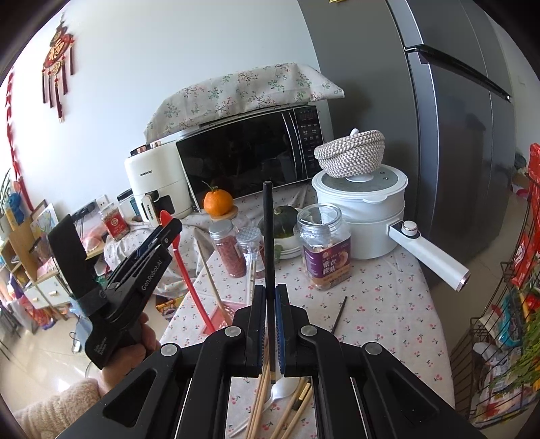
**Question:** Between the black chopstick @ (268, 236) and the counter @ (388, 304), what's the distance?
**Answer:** 14.0 inches

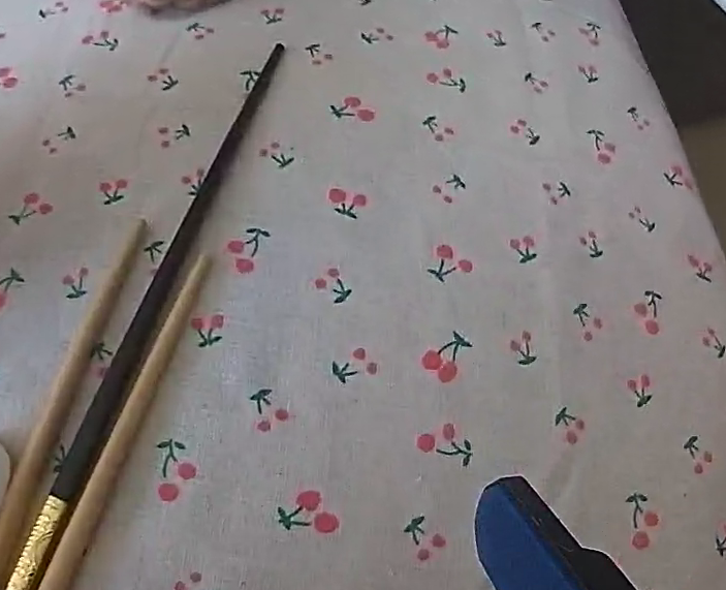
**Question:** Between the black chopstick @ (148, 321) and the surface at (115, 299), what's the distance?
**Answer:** 0.6 inches

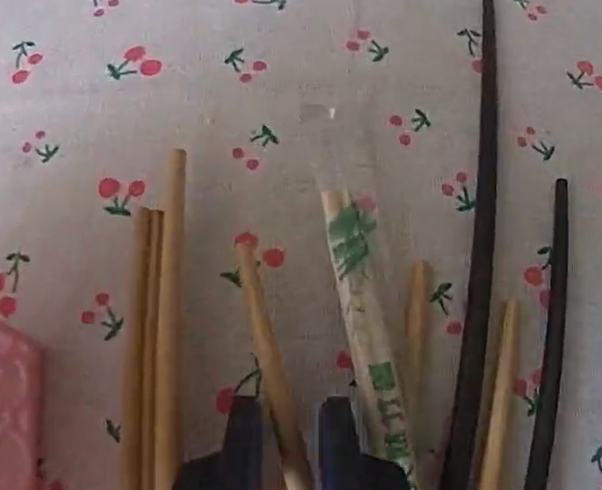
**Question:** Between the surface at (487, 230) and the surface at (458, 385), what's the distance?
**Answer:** 1.6 inches

